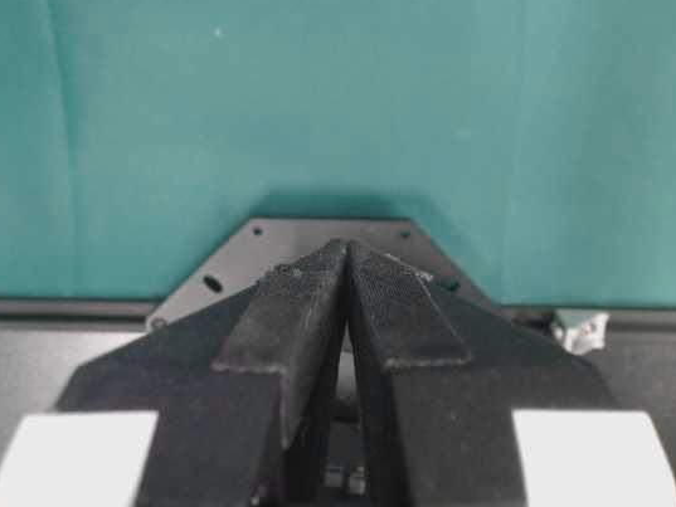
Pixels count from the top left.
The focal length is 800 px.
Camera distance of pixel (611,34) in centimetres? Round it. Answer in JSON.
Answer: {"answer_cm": 41}
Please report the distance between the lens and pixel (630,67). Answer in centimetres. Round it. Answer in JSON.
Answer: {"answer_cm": 42}
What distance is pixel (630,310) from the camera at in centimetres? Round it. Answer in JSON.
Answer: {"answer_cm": 47}
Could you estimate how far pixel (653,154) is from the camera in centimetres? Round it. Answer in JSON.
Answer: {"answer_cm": 43}
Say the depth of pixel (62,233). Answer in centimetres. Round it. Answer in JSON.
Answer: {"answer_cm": 45}
